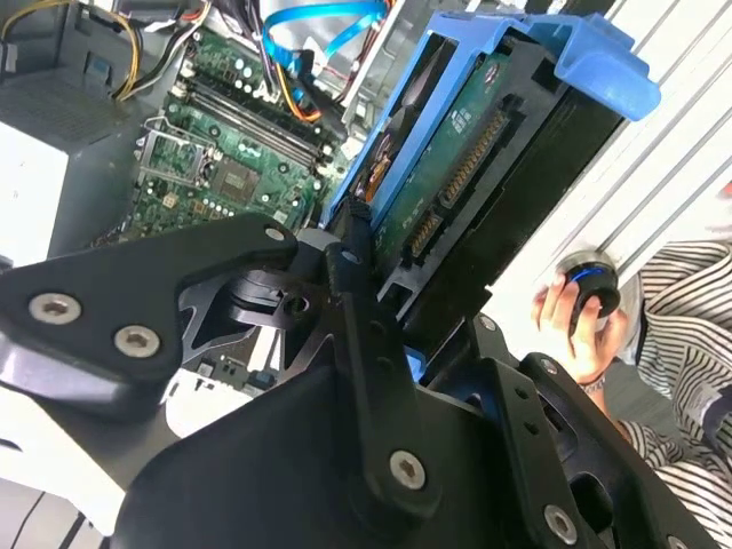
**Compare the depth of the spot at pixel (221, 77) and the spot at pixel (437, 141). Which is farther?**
The spot at pixel (221, 77)

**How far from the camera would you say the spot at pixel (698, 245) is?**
Approx. 72.8 centimetres

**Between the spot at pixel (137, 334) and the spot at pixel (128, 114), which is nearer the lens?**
The spot at pixel (137, 334)

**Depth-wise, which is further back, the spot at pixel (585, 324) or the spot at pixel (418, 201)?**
The spot at pixel (585, 324)

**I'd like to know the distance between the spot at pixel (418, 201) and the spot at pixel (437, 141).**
Approx. 1.9 centimetres

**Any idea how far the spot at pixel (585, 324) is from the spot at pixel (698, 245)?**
Approx. 39.9 centimetres

